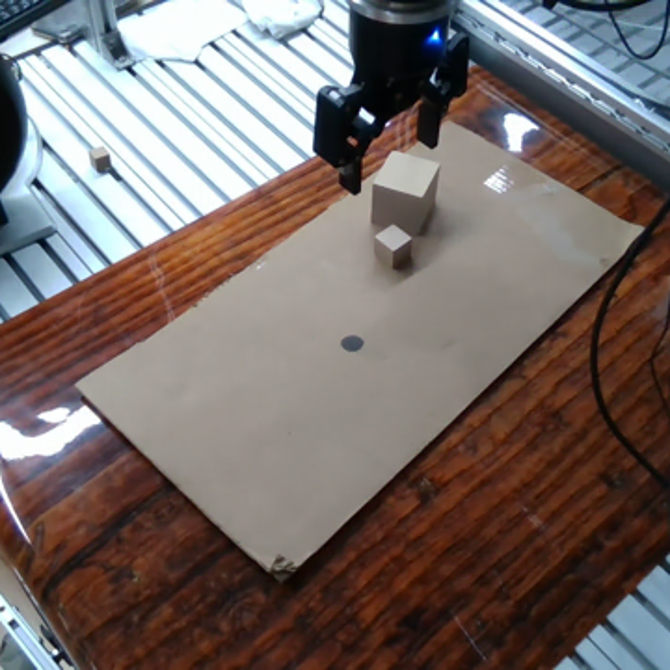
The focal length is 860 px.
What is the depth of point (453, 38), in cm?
68.9
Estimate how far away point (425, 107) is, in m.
0.74
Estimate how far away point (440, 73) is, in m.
0.73
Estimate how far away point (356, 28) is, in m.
0.62
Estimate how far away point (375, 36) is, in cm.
61.3
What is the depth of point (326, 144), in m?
0.67
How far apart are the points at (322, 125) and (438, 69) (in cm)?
13.1
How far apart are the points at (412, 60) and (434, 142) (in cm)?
13.5
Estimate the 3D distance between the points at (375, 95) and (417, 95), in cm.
5.2
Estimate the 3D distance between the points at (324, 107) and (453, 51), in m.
0.13
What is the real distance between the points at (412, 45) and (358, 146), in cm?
9.5
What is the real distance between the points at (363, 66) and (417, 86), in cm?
5.6
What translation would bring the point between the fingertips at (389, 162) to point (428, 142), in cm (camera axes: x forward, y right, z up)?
1.3, 3.5, 2.1
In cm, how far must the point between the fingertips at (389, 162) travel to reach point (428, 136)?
4.3
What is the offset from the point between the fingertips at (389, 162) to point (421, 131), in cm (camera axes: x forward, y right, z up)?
1.3, 2.8, 3.0
